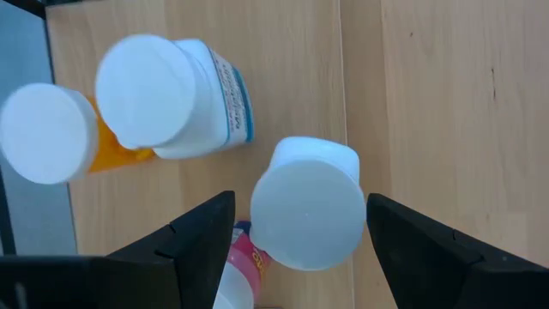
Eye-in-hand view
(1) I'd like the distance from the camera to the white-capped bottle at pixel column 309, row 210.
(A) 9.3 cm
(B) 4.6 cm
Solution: A
